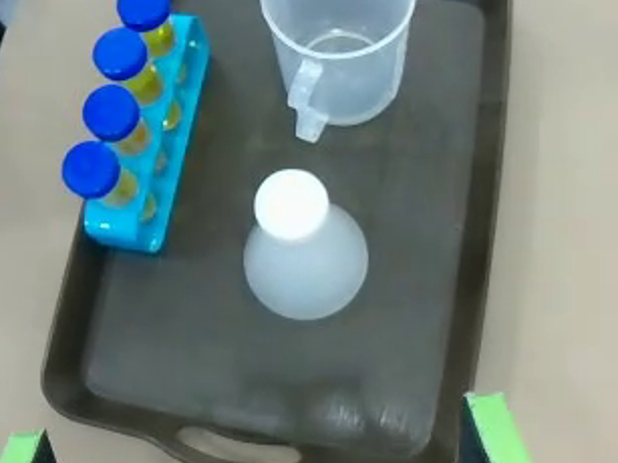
| the tray at column 147, row 377–the spot at pixel column 610, row 125 distance | 39.2 cm. |
| camera range to the tray at column 147, row 377 | 49.8 cm. |
| camera-to-spot at pixel column 496, row 268 distance | 50.8 cm. |
| the spot at pixel column 516, row 139-the spot at pixel column 125, row 57 closer to camera | The spot at pixel column 125, row 57. |
| line length the spot at pixel column 125, row 57 to the spot at pixel column 198, row 347 | 20.4 cm. |
